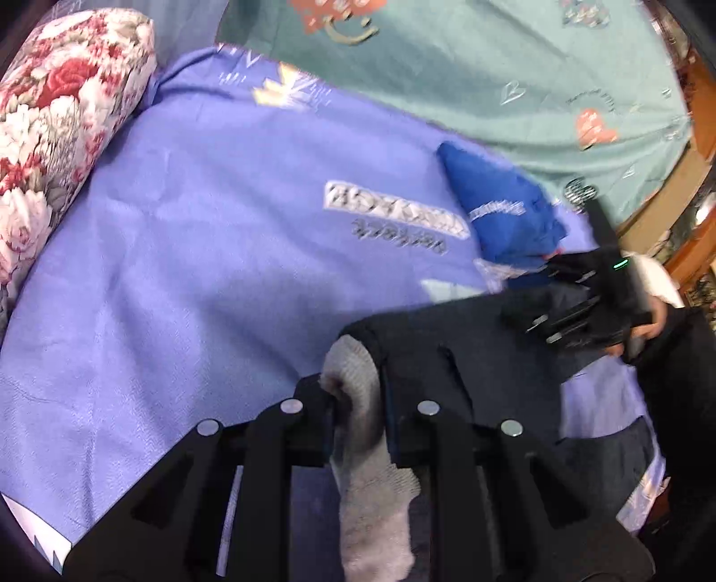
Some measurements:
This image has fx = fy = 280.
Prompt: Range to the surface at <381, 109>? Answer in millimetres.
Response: Maybe 365 millimetres.

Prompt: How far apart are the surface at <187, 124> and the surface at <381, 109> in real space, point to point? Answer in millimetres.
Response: ~281 millimetres

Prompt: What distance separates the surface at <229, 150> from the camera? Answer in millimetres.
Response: About 231 millimetres from the camera.

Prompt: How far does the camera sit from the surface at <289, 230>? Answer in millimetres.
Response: Approximately 217 millimetres.

